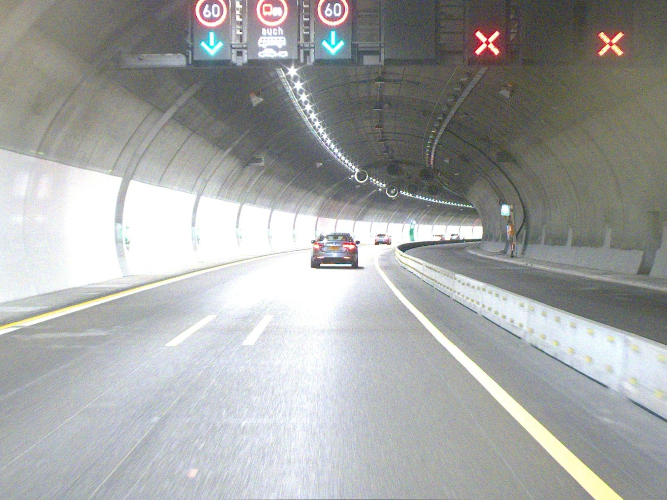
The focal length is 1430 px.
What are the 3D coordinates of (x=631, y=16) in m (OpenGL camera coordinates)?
(6.51, 5.07, -31.14)

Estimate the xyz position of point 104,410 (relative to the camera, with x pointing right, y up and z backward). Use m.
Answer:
(-1.90, -1.32, -11.84)

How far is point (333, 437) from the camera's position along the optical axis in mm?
10316

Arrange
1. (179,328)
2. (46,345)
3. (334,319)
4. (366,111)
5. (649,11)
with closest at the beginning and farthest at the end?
(46,345) < (179,328) < (334,319) < (649,11) < (366,111)

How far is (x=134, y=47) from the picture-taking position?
31780 mm

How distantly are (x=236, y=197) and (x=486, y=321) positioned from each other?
5169 cm

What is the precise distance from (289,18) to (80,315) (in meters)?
9.69

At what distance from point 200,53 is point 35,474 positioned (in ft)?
98.4

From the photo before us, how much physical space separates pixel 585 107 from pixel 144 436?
134ft

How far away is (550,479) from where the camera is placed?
28.4ft

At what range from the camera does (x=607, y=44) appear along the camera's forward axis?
31142 millimetres

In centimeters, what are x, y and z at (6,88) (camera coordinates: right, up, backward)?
(-579, 284, -2533)

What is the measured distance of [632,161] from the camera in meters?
49.1

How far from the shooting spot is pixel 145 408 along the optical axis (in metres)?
11.9

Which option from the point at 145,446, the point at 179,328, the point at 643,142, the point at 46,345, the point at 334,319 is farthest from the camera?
the point at 643,142

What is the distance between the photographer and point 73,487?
8438 millimetres

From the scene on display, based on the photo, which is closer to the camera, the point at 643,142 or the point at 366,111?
the point at 643,142

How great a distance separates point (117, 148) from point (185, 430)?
93.1 feet

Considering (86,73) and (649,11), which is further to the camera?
(649,11)

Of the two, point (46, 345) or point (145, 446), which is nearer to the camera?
point (145, 446)

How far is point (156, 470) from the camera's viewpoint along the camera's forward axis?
8923 millimetres

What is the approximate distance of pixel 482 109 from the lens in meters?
67.8

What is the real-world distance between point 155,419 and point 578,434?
10.8 feet
